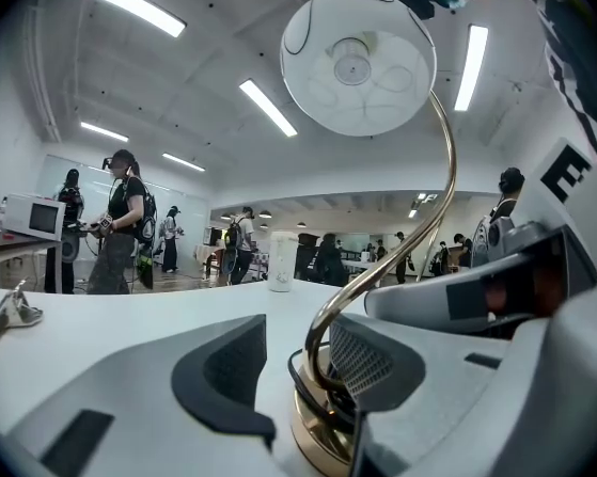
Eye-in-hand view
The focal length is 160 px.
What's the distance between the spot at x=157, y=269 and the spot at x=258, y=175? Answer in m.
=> 3.72
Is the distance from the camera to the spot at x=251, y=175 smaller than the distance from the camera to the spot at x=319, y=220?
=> yep
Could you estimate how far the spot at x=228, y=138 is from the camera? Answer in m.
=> 3.64
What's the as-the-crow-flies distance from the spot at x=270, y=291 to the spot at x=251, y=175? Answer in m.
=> 4.68
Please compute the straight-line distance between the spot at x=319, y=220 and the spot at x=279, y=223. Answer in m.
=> 1.60
